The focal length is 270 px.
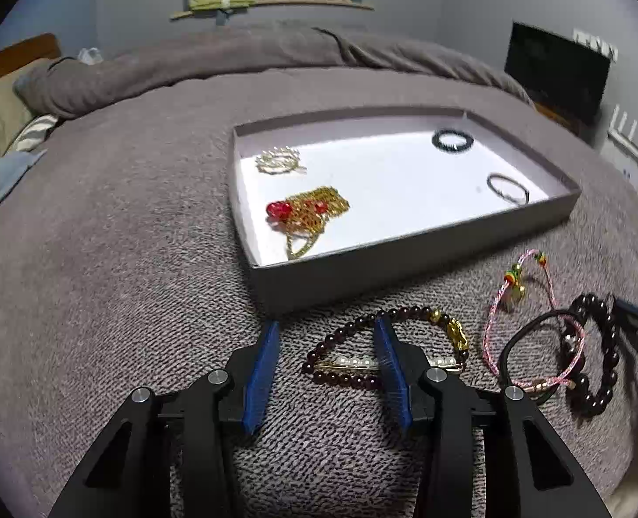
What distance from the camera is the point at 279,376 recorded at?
0.10m

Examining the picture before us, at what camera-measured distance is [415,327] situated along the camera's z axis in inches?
4.67

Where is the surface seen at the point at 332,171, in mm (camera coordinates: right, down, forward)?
(11, -75, 221)

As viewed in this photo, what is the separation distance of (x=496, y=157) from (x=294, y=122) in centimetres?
23.1

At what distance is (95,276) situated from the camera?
142 millimetres

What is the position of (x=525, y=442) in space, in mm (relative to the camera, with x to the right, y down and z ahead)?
(53, 48, 42)

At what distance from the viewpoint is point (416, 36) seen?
1.70m

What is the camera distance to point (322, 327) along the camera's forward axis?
0.402ft

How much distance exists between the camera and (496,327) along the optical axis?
11.5 centimetres

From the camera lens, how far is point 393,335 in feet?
0.33

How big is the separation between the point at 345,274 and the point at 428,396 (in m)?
0.06

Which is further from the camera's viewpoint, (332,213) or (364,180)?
(364,180)

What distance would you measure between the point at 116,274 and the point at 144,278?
0.093 ft

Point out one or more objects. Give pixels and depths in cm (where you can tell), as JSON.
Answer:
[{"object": "small dark-red bead bracelet", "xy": [345, 333]}, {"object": "pearl pin", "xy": [354, 362], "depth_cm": 10.8}, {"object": "thin ring bracelet", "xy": [507, 188]}, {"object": "pink cord bracelet", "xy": [529, 320]}, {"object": "black hair tie", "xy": [516, 346]}, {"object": "dark bead bracelet", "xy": [453, 140]}]

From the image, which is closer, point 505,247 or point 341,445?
point 341,445

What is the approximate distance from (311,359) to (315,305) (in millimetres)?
27

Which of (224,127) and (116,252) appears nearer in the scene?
(116,252)

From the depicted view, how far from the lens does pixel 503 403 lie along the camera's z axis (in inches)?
2.30
